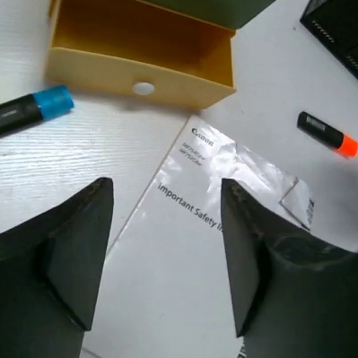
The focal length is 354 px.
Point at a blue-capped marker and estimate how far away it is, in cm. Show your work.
Pixel: (10, 116)
Opposite edges: (7, 102), (17, 131)
Apparent span = √((17 − 7)² + (131 − 102)²) = 31 px
Physical span ≈ 2.7 cm
Depth = focal length × physical span / apparent span = 354 × 2.7 / 31 = 30.8 cm
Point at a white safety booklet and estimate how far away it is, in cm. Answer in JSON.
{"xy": [194, 223], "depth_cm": 37.4}
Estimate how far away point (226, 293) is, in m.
0.368
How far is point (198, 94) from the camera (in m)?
0.374
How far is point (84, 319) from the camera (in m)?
0.104
